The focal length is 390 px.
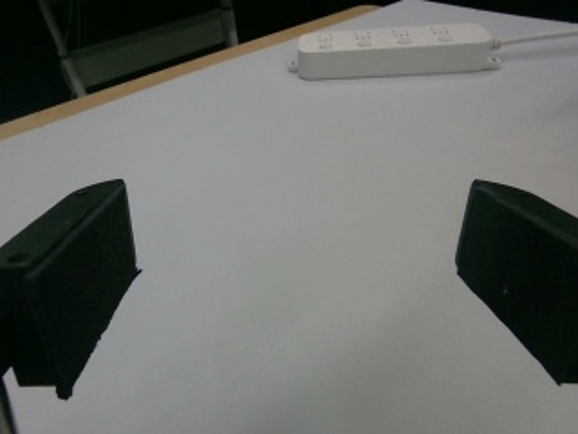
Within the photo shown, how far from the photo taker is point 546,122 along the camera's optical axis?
344 millimetres

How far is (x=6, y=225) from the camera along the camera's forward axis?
294 millimetres

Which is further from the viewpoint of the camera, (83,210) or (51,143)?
(51,143)

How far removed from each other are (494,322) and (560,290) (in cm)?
14.6

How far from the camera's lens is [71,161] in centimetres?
35.9

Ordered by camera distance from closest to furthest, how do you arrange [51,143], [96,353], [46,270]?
[46,270]
[96,353]
[51,143]

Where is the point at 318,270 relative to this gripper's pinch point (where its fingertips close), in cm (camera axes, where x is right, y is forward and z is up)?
(1.3, 12.6, -3.0)

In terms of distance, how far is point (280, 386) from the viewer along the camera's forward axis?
0.18m

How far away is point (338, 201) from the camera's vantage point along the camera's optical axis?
285 millimetres

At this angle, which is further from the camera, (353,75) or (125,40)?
(125,40)

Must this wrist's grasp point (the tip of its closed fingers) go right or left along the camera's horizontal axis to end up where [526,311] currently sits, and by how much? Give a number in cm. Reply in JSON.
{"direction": "right", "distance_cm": 4.4}

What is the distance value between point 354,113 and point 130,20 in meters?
1.67

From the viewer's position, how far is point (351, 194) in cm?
29.0

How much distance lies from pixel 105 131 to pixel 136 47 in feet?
5.05

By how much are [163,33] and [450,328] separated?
1.87 meters

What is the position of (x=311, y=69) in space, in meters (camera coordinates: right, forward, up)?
(0.025, 0.440, 0.165)

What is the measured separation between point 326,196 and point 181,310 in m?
0.13

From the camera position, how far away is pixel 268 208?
28.5cm

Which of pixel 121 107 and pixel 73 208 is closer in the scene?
pixel 73 208

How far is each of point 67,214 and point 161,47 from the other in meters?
1.93

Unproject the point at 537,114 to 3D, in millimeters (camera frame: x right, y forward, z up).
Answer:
(219, 356, 90)

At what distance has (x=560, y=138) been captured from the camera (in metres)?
0.32

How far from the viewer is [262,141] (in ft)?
1.17

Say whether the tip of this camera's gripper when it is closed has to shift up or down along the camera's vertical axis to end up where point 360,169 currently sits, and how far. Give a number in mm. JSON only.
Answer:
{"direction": "up", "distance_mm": 40}

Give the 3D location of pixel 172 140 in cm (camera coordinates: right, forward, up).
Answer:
(-11.3, 37.4, 7.4)

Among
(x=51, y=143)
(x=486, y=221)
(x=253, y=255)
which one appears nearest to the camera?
(x=486, y=221)

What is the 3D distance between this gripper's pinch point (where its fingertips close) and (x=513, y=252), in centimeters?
5.1
